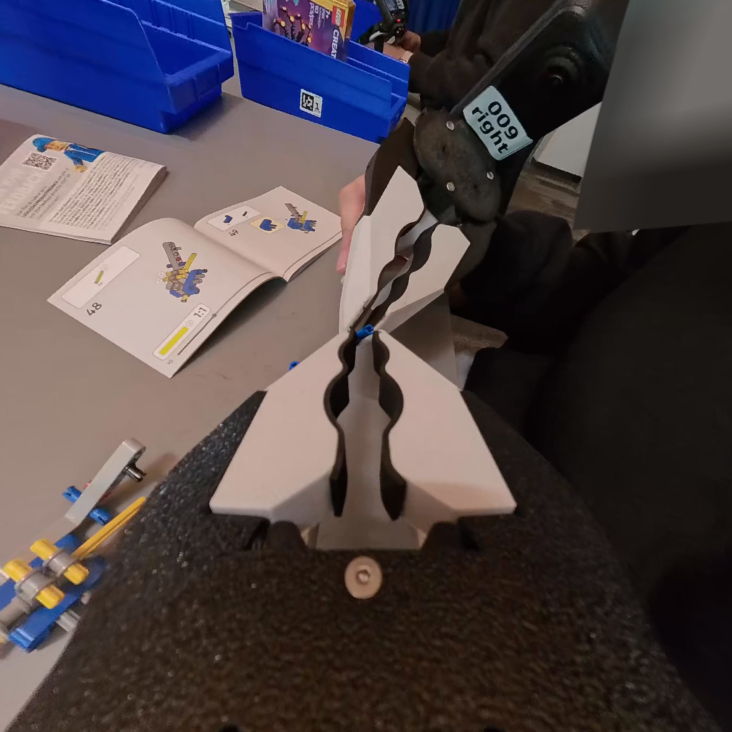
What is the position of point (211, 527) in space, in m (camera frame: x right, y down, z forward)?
(-0.030, 0.032, 0.061)

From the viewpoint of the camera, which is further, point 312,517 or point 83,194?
point 83,194

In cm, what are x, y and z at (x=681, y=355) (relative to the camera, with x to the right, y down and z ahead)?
(17.5, -0.6, 17.0)

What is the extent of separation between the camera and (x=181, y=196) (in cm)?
30.8

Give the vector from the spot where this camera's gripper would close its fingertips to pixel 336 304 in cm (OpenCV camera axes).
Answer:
(-2.7, -4.1, 12.3)

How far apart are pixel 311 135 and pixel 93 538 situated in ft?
1.83

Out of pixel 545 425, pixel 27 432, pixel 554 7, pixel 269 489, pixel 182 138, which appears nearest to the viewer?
pixel 269 489

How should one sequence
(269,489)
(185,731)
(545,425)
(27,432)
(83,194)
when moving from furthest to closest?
(83,194) → (545,425) → (27,432) → (269,489) → (185,731)

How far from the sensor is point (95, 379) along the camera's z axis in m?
0.18

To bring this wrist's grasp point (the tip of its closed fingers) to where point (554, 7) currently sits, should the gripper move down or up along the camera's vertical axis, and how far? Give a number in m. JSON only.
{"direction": "up", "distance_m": 0.137}

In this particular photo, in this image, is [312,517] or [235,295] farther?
[235,295]

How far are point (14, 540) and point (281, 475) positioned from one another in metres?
0.16

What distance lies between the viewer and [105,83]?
1.088 ft

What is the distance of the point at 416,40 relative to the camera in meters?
0.85

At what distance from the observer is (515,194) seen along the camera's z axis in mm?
2735

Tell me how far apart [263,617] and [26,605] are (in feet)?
0.45

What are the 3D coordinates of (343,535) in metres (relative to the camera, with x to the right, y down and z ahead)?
(-0.012, 0.094, 0.170)

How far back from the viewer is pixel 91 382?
0.602 ft

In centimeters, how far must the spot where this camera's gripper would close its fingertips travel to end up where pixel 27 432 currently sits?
18.4

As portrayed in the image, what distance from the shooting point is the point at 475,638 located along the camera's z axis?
0.04 metres

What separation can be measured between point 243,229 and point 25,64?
0.31m

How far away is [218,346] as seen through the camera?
219 millimetres

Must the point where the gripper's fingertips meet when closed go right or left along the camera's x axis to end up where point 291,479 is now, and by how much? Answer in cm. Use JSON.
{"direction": "left", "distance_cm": 1.7}

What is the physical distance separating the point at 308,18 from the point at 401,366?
2.285 ft

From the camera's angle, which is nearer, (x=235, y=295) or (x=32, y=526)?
(x=32, y=526)

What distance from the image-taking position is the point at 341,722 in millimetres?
37

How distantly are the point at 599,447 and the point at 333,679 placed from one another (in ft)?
0.67
